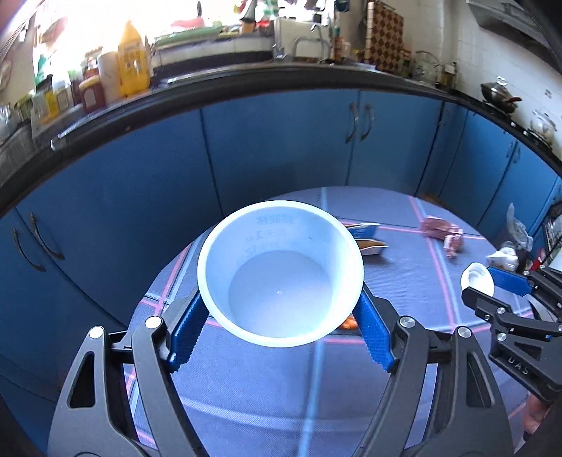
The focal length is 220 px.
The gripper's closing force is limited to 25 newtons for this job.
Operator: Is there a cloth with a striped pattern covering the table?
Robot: Yes, there is.
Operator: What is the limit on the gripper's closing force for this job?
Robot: The closing force is limited to 25 newtons.
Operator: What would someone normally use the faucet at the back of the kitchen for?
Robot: It is normally used to run water for washing things like dishes or hands.
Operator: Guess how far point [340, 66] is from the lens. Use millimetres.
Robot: 445 millimetres.
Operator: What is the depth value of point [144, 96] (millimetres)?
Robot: 222 millimetres.
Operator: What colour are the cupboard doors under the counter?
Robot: The cupboard doors are blue.
